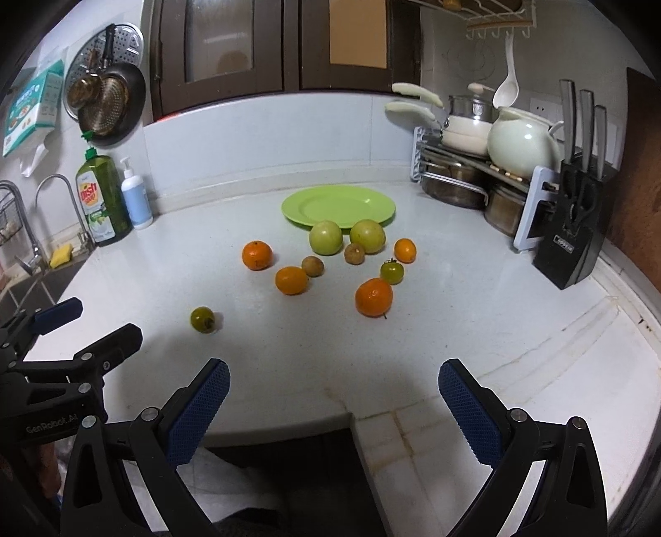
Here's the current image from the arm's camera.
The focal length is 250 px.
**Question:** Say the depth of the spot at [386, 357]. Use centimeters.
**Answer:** approx. 23.2 cm

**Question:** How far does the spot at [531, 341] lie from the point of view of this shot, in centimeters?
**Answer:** approx. 23.1 cm

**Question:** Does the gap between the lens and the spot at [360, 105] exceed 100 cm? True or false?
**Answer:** false

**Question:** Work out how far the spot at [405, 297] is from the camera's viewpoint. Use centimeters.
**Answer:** approx. 29.7 cm

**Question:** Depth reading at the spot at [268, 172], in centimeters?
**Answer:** approx. 58.8 cm

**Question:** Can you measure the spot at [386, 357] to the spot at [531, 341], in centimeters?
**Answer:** approx. 18.6 cm

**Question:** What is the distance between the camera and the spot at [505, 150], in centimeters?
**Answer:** approx. 33.6 cm

